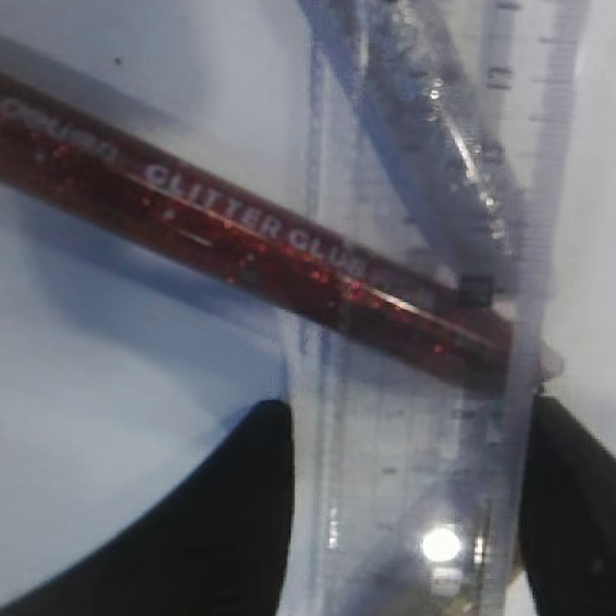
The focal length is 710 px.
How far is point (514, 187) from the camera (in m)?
0.105
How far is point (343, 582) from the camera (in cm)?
12.6
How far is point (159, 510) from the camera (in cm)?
8.4
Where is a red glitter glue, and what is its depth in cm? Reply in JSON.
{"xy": [220, 220], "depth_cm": 10.1}
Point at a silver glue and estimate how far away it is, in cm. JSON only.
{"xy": [409, 100], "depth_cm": 9.8}
